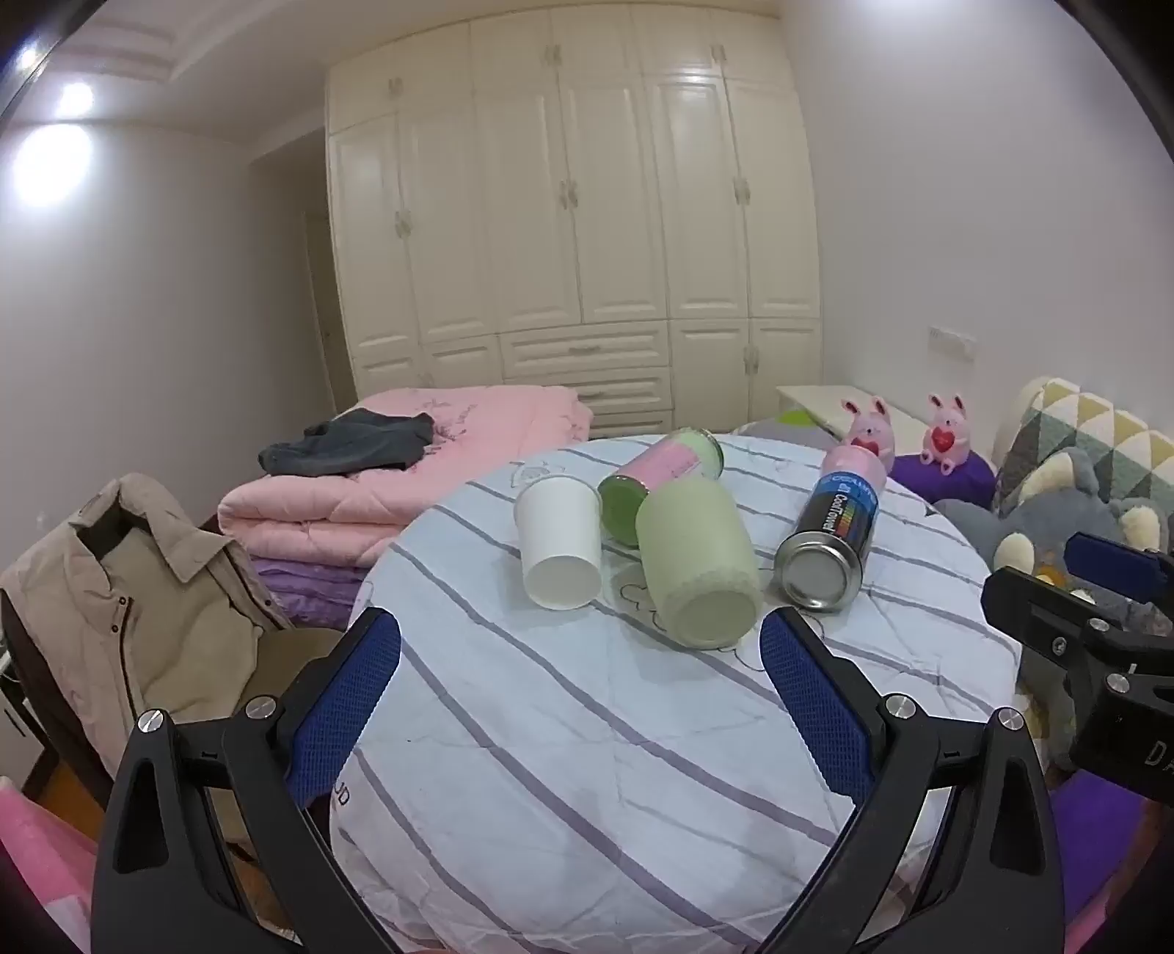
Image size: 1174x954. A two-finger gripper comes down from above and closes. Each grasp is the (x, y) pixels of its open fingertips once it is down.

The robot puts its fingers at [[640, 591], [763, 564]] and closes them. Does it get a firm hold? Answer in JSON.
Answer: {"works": true}

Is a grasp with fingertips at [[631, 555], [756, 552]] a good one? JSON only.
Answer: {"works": true}

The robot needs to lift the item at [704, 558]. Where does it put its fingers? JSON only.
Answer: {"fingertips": [[629, 566], [762, 550]]}

